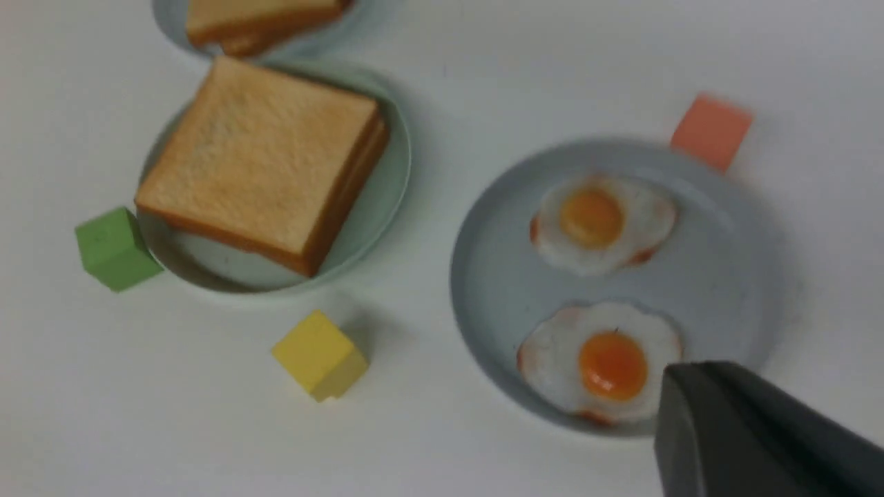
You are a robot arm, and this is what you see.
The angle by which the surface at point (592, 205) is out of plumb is 89 degrees.
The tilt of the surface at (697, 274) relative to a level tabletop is 0 degrees.
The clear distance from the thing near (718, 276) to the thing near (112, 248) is 192mm.
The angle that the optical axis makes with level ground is 62 degrees.
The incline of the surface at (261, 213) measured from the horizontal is 5 degrees.
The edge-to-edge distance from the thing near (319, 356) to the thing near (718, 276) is 57mm.
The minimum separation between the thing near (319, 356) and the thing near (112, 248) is 118mm.
